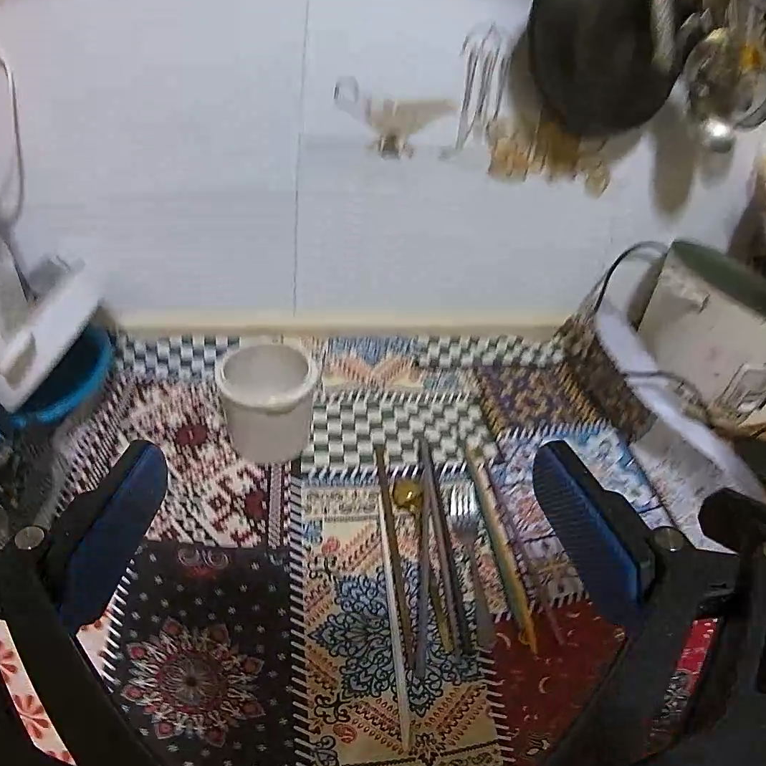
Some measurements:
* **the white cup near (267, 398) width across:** 8.1 cm
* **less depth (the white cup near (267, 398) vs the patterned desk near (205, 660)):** the patterned desk
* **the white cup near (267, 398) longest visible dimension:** 11.9 cm
